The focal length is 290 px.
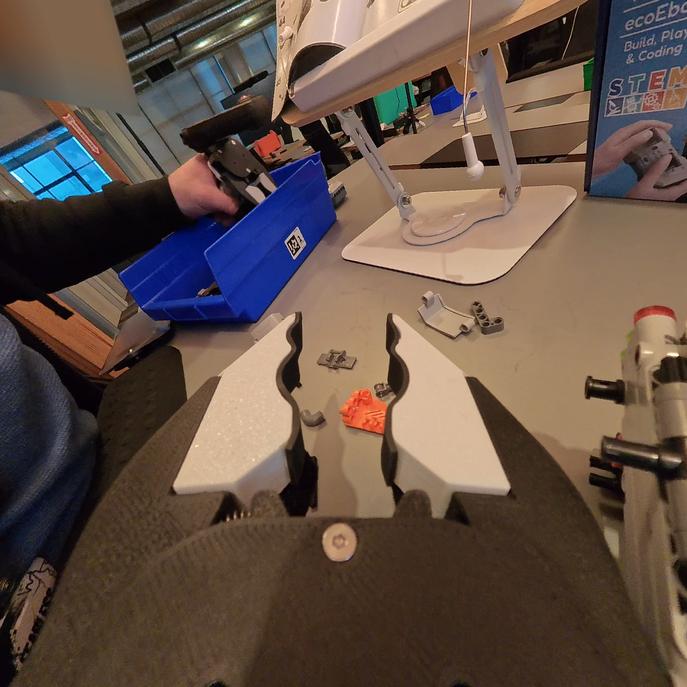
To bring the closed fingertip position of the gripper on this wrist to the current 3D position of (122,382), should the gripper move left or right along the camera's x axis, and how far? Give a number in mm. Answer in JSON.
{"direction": "left", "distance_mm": 271}

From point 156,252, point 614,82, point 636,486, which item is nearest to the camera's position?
point 636,486

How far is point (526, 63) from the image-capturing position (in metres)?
2.13

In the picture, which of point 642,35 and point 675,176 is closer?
point 642,35

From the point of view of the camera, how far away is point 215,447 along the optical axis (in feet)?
0.23

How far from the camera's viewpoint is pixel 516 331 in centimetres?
20.4

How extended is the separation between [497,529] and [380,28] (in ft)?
0.94

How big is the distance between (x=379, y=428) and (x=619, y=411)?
0.13 meters

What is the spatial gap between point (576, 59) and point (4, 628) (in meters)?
2.79

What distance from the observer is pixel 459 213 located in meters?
0.33

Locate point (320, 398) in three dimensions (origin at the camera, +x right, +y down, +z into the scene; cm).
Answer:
(-1.9, 4.5, 23.5)

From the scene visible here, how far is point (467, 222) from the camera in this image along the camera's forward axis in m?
0.31

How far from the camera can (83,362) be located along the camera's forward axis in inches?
22.40

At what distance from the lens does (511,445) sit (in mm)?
71

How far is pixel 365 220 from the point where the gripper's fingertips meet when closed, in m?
0.35

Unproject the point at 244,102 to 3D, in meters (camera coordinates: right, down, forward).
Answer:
(-0.119, -0.290, 0.347)

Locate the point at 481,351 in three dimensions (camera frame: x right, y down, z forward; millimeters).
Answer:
(98, 6, 204)

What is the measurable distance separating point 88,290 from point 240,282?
191.19 inches

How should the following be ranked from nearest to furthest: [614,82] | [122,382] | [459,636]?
1. [459,636]
2. [614,82]
3. [122,382]

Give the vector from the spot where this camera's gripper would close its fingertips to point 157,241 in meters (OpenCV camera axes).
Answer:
(-0.284, -0.140, 0.286)

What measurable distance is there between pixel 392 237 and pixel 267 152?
573.6cm

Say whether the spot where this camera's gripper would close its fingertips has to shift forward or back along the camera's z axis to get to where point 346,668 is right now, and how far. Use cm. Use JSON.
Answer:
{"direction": "back", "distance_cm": 11.5}

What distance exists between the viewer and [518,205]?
0.999 ft

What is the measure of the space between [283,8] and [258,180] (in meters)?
0.18

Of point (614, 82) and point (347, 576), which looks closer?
point (347, 576)

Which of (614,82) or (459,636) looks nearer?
(459,636)

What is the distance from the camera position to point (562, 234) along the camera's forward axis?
25.3 cm
